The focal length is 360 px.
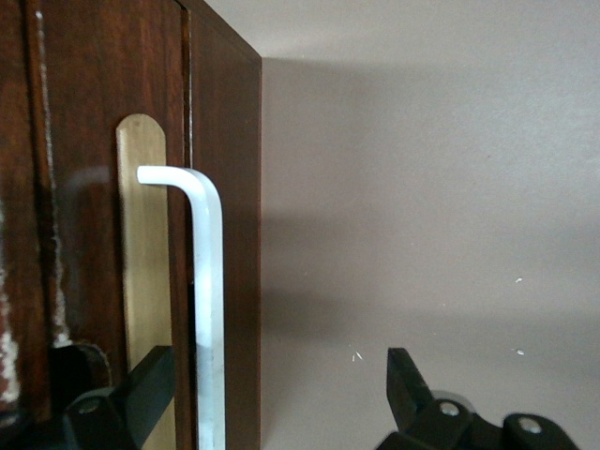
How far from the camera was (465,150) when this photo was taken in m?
0.26

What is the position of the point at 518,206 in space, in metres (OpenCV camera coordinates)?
(0.152, -0.016, 0.254)

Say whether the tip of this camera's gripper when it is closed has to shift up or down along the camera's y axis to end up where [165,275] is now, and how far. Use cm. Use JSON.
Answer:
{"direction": "up", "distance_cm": 4.1}

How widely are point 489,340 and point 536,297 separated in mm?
46

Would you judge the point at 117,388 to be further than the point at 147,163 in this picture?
No

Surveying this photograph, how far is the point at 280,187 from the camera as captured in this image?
29.5 centimetres

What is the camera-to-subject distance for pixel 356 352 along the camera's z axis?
296 millimetres

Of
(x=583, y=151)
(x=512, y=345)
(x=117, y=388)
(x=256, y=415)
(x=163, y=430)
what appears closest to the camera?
(x=117, y=388)

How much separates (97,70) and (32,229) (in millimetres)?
61

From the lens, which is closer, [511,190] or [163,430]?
[163,430]

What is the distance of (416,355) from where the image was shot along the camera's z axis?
0.28 m

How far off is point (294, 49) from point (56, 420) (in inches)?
10.54

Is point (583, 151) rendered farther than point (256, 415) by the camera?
No

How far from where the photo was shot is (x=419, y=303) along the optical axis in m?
0.28

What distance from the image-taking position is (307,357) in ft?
1.01

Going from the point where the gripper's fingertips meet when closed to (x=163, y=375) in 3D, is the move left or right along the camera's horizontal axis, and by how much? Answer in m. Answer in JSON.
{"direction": "left", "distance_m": 0.045}

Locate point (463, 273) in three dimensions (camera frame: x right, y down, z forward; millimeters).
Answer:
(119, 33, 269)

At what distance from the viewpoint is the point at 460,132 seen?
258 mm

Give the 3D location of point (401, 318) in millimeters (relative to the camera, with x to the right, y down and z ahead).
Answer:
(77, 70, 284)

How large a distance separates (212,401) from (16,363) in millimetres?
76

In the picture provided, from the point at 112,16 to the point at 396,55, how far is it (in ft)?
0.64

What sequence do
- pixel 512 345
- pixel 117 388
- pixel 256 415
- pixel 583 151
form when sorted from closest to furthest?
pixel 117 388 → pixel 583 151 → pixel 512 345 → pixel 256 415

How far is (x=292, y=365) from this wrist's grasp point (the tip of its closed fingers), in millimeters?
157

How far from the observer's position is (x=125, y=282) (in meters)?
0.15

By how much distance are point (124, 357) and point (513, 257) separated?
25.2 cm

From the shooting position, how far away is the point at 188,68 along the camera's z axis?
0.609ft

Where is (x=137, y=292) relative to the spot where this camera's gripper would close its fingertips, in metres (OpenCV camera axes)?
(-0.060, -0.035, -0.012)
